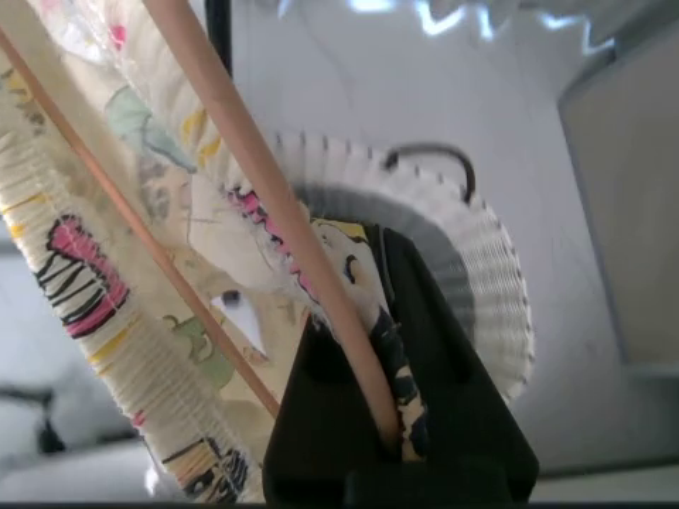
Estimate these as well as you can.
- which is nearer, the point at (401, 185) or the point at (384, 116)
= point at (401, 185)
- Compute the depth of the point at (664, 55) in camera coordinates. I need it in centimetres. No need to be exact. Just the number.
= 109
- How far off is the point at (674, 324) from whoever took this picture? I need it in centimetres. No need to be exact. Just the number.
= 110
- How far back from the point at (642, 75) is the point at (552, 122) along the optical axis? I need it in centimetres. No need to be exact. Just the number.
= 22
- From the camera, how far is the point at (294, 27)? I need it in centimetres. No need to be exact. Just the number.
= 122
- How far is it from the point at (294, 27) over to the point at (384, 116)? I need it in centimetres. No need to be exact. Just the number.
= 34
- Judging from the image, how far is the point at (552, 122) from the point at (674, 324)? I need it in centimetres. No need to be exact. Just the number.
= 64
